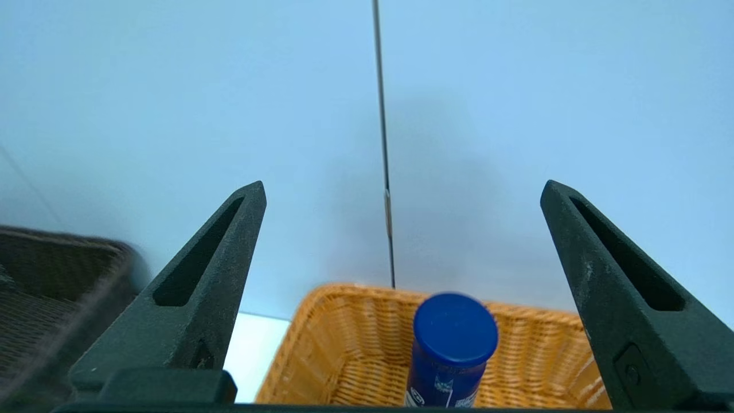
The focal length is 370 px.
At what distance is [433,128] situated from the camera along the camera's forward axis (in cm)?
27.8

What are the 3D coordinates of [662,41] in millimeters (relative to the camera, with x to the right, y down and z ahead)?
(171, -98, 216)

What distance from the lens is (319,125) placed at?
29.8 centimetres

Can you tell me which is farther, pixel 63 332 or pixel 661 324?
pixel 63 332

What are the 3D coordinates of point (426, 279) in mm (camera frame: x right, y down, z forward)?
(57, 71, 377)

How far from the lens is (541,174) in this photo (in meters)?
0.280

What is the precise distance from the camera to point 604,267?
8.3 centimetres

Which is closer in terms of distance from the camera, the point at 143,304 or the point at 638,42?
the point at 143,304

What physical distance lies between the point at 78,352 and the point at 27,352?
5.28 inches

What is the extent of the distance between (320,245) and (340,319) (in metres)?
0.084

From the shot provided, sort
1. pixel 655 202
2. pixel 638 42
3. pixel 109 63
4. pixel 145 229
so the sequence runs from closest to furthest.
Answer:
pixel 638 42 → pixel 655 202 → pixel 109 63 → pixel 145 229

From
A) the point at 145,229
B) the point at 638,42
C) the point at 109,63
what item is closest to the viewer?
the point at 638,42

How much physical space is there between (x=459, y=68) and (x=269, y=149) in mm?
170

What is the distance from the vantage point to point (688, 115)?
23.4cm

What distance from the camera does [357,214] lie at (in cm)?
34.6

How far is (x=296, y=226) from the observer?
1.223ft

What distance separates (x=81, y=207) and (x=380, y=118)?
0.381 m

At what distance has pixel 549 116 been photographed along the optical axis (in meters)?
0.254

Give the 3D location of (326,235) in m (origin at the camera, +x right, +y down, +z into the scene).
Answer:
(-0.043, 0.026, 0.370)

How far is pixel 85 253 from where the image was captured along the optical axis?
452 millimetres

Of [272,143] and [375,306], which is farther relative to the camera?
[375,306]

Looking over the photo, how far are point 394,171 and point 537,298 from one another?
7.50 inches

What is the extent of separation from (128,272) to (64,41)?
24.1 cm
